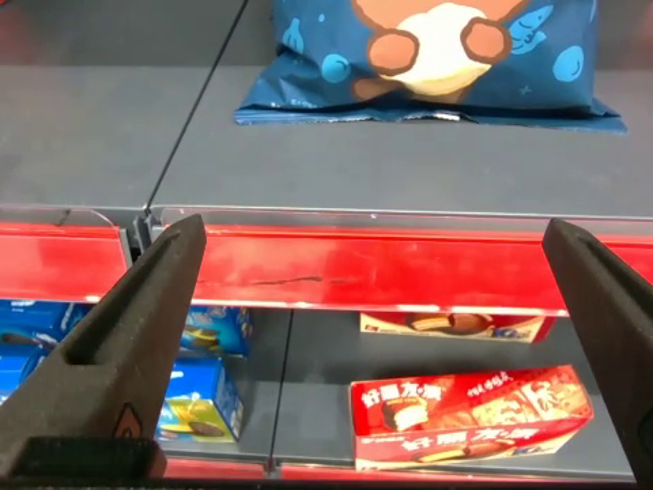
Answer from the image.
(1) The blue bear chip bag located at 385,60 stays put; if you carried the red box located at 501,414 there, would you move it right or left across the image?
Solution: Left.
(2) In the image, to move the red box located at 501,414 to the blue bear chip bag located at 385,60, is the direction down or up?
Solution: Up.
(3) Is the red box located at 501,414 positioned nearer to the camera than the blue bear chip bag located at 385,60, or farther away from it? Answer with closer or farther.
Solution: Farther.
